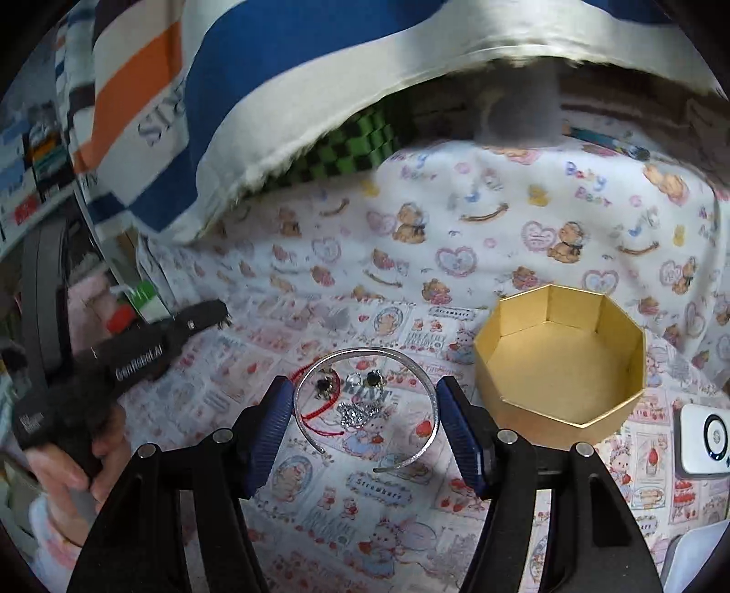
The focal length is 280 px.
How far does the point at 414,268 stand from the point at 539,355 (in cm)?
13.2

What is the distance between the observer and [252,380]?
0.803 ft

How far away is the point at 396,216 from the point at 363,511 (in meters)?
0.216

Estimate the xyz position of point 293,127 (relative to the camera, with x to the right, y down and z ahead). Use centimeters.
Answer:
(-4.0, -10.1, 12.9)

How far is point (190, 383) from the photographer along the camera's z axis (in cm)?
26.4

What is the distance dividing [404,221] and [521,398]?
0.536 ft

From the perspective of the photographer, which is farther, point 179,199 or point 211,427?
point 179,199

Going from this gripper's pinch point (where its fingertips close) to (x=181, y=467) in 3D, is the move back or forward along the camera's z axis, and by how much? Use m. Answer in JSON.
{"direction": "back", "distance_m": 0.071}

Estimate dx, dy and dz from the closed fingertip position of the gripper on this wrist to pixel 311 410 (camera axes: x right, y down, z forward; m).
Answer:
(-0.044, 0.044, 0.078)

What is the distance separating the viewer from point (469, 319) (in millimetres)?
236

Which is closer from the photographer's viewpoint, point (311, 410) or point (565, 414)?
point (565, 414)

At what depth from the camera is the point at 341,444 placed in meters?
0.178

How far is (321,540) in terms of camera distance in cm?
12.2

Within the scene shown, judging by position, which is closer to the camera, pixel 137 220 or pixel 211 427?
pixel 211 427

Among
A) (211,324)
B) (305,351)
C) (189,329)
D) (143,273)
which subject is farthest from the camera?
(143,273)

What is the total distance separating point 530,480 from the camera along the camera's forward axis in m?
0.052

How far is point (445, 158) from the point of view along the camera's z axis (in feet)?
0.567

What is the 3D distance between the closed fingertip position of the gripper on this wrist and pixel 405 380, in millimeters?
85

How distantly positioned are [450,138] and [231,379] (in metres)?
0.299

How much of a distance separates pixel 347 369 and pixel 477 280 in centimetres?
13.5

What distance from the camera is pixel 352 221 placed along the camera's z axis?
0.800ft

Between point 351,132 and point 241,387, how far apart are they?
0.237 meters

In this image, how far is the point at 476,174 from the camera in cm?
17.0

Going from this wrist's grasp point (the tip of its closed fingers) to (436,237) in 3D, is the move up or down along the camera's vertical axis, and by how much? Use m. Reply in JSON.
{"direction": "up", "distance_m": 0.094}

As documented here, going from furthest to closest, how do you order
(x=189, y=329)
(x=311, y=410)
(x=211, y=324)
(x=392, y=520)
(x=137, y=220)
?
(x=137, y=220) → (x=311, y=410) → (x=211, y=324) → (x=189, y=329) → (x=392, y=520)

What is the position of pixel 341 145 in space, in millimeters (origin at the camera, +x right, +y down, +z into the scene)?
(-17, -115, 175)

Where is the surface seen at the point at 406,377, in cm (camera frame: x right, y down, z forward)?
(3.1, 5.3, 20.9)
